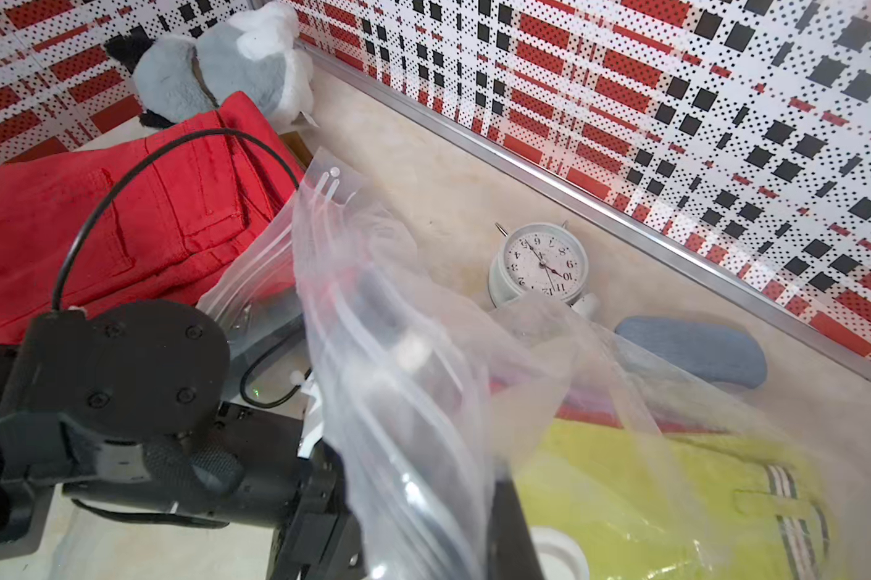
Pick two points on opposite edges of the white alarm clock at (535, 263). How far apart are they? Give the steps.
Real size ≈ 11.3 cm
Edges: (490, 265), (587, 262)
Apparent size = √((587 − 490)² + (265 − 262)²) = 97 px
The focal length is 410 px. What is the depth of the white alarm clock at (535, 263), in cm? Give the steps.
Distance from the camera = focal length × real size / apparent size = 410 × 11.3 / 97 = 47.8 cm
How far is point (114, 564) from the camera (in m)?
0.344
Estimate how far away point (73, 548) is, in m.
0.348
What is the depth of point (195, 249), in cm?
37.7
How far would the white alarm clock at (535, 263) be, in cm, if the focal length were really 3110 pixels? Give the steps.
Distance from the camera = focal length × real size / apparent size = 3110 × 11.3 / 97 = 362.3 cm
